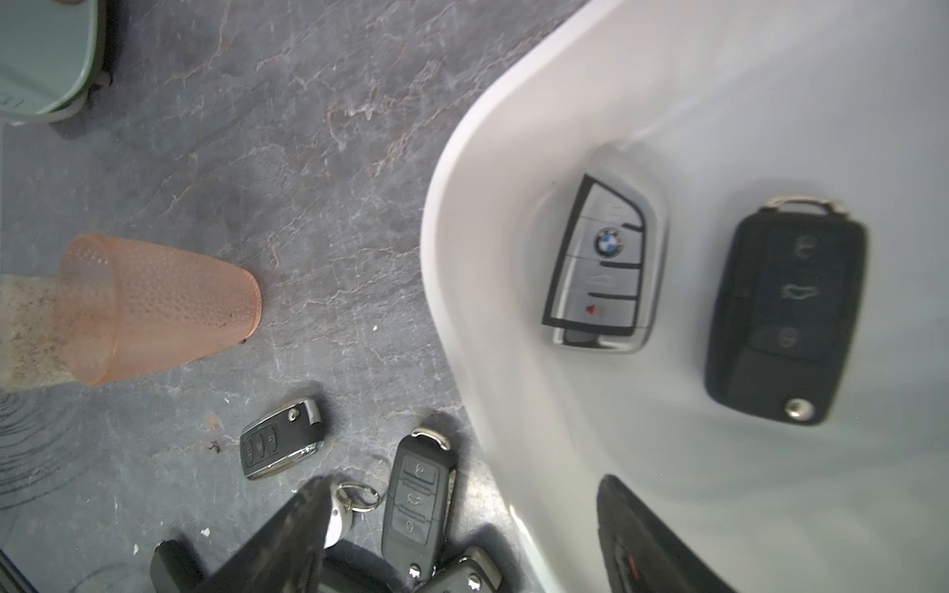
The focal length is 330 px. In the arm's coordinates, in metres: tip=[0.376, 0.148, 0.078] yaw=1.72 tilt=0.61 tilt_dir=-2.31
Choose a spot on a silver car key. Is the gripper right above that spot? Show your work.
Silver car key: pixel (603, 266)
Spot straight below the gripper: (525, 410)
Gap right in the image ≈ 0.035 m
Gap up in the image ≈ 0.062 m
Image right, in the arm's axes = (cos(yaw), sin(yaw)) = (cos(1.72), sin(1.72)) = (-0.149, 0.989)
Image up, in the arm's axes = (-sin(yaw), cos(yaw)) = (-0.989, -0.149)
Move = gap right * image right + gap up * image up = 0.035 * (-0.149, 0.989) + 0.062 * (-0.989, -0.149) = (-0.067, 0.025) m
Target = tip + move = (0.376, 0.148) + (-0.067, 0.025) = (0.309, 0.173) m
Distance to move = sqrt((-0.067)^2 + 0.025^2) = 0.072 m
Lined up (within 0.02 m)? 0.072 >= 0.02, so no
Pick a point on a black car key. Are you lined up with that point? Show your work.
Black car key: pixel (785, 308)
Spot straight below the gripper: (525, 410)
Gap right in the image ≈ 0.089 m
Gap up in the image ≈ 0.047 m
Image right, in the arm's axes = (cos(yaw), sin(yaw)) = (cos(1.72), sin(1.72)) = (-0.149, 0.989)
Image up, in the arm's axes = (-sin(yaw), cos(yaw)) = (-0.989, -0.149)
Move = gap right * image right + gap up * image up = 0.089 * (-0.149, 0.989) + 0.047 * (-0.989, -0.149) = (-0.060, 0.081) m
Target = tip + move = (0.376, 0.148) + (-0.060, 0.081) = (0.316, 0.229) m
Distance to move = sqrt((-0.060)^2 + 0.081^2) = 0.101 m
Lined up (within 0.02 m)? 0.101 >= 0.02, so no
